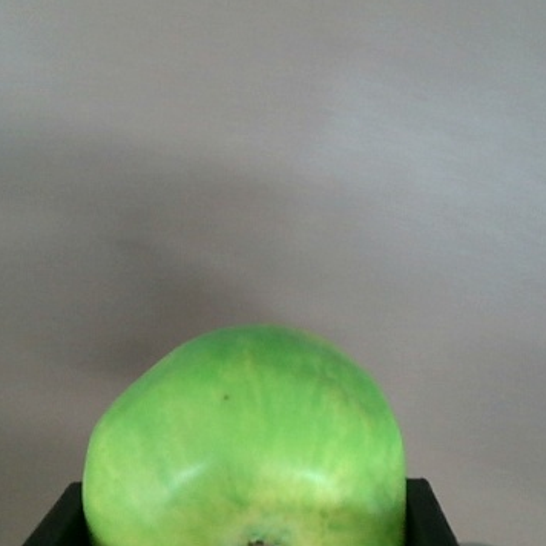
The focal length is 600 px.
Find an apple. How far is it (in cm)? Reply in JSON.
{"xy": [243, 490], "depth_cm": 11.9}
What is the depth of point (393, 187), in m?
0.320
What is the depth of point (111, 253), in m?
0.336
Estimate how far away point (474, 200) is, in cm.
31.9
